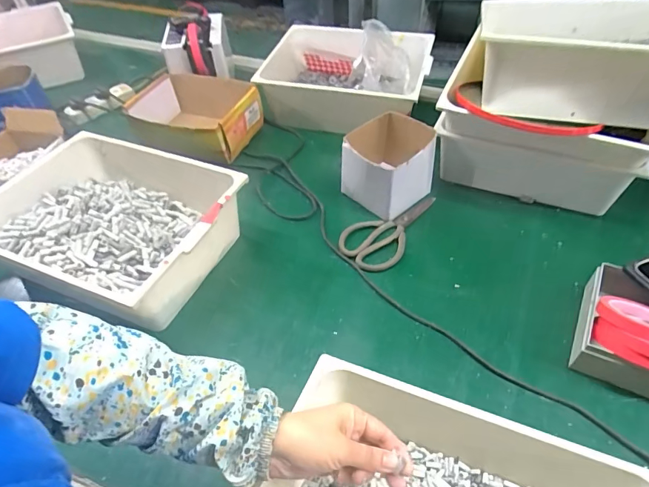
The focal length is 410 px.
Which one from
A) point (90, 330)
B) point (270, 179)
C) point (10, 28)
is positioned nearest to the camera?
point (90, 330)

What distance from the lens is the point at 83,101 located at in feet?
3.54

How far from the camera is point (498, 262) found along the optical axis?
26.45 inches

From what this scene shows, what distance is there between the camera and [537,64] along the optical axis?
1.900 ft

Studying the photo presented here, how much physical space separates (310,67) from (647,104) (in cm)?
80.4

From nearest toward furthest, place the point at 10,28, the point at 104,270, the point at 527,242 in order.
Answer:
the point at 104,270 → the point at 527,242 → the point at 10,28

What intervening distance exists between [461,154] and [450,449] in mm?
518

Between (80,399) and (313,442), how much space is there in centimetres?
17.1

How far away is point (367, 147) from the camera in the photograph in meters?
0.80

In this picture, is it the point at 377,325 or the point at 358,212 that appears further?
the point at 358,212

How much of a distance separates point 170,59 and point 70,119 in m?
0.30

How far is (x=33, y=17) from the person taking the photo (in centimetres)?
127.7

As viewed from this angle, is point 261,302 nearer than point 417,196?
Yes

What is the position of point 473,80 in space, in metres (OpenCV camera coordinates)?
(0.266, -0.286, 0.748)

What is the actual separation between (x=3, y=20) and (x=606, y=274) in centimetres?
163.7

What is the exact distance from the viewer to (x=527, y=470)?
41.3 centimetres

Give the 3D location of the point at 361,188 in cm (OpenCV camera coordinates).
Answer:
(7.2, -10.3, 80.4)

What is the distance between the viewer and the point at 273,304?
2.177ft

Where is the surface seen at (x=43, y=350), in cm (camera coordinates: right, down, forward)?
(-19.8, 7.6, 29.5)

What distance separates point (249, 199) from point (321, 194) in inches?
5.66

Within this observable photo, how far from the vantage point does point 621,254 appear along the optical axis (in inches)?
25.97

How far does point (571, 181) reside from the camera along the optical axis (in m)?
0.70
